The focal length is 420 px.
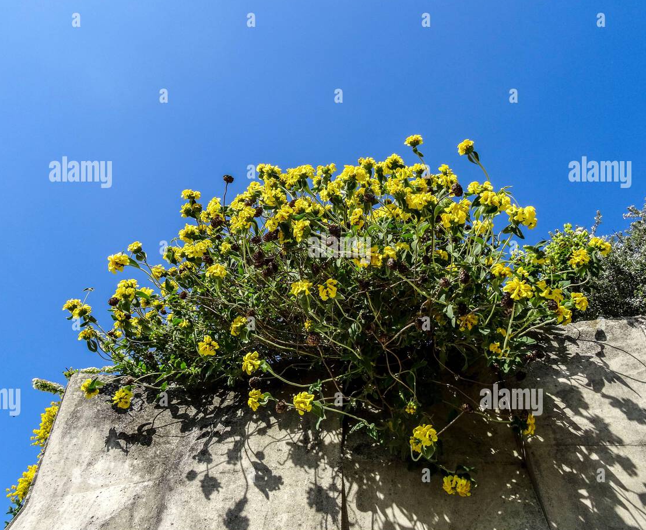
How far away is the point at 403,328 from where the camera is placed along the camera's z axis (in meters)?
2.28

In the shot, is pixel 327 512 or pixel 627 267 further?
pixel 627 267

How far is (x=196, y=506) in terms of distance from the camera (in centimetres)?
244

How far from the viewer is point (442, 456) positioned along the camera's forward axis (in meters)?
2.40

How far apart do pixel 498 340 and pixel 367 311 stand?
0.79 meters

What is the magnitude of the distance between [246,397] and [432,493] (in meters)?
1.45

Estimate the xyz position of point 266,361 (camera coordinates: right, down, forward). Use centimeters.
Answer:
(-40, 69, 295)

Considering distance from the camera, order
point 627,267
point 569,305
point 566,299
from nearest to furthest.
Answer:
point 569,305 < point 566,299 < point 627,267

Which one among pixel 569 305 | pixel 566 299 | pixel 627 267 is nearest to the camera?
pixel 569 305

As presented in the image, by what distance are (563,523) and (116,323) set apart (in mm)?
3065

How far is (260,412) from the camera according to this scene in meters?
2.92

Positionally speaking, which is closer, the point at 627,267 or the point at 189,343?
the point at 189,343

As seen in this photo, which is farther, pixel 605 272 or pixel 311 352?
pixel 605 272

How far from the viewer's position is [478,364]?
268 cm

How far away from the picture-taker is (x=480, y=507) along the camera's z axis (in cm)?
219

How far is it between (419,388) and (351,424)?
537 millimetres

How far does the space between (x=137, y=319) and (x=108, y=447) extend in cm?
92

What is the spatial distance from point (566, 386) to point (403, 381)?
1.04m

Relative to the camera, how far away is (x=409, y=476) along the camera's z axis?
237cm

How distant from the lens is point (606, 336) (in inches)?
103

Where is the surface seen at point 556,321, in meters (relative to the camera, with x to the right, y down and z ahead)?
(1.27, 0.31, 2.19)

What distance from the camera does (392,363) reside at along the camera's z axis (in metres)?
2.48

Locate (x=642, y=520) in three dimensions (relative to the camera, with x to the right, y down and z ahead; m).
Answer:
(1.54, 1.23, 1.91)
